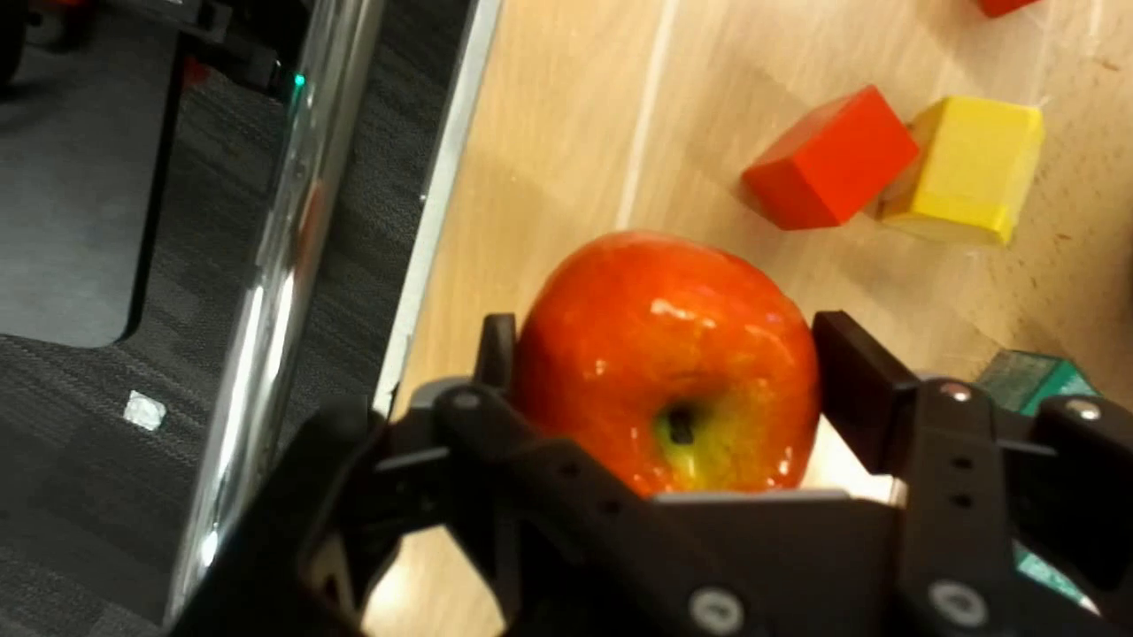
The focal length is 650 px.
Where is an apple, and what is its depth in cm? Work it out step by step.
Location: (666, 361)
Edges: (523, 326), (818, 413)
Size in pixels = √((818 - 523)² + (413 - 326)²) = 308 px
Physical size ≈ 6.9 cm
Distance = focal length · physical size / size in pixels = 650 · 6.9 / 308 = 14.6 cm
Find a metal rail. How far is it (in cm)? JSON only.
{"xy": [336, 58], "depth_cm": 22.3}
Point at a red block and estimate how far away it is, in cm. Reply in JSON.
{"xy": [843, 151], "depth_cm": 19.7}
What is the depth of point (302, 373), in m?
0.968
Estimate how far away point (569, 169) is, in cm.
21.6
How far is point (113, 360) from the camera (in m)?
0.949
